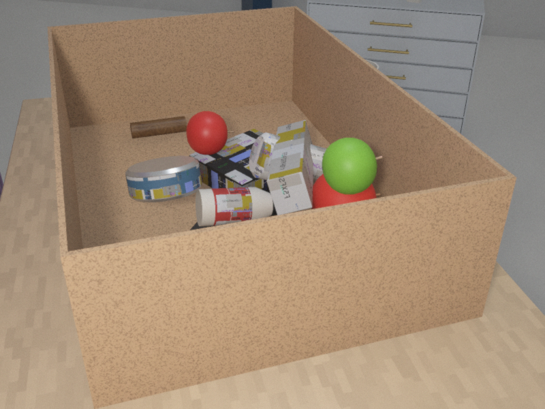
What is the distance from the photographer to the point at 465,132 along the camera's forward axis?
2754 millimetres

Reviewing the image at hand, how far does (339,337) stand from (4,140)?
7.923 feet

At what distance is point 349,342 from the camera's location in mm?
619

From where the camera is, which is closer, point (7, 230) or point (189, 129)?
point (7, 230)

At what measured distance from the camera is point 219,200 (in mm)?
722

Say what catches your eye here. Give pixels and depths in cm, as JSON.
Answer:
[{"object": "cylinder", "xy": [158, 127], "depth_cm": 99.8}, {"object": "box", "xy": [291, 169], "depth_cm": 69.3}, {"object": "can", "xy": [163, 178], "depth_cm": 68.9}, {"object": "bottle", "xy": [232, 205], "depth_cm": 72.5}]

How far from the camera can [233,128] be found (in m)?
1.037

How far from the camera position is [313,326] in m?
0.590

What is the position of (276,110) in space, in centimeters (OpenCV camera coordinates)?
(0.7, -16.4, 109.8)

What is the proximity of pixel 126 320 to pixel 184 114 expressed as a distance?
2.026 ft

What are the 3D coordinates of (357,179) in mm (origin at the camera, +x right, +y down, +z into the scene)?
(89, -26, 658)

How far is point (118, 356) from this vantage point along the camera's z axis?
0.536m

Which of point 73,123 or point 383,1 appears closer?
point 73,123

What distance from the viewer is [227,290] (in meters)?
0.535

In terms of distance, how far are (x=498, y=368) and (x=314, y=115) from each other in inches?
21.73

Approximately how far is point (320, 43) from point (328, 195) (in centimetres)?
34.4

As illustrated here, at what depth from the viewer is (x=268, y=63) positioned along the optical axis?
108.4cm

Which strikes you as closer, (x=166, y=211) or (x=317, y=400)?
(x=317, y=400)
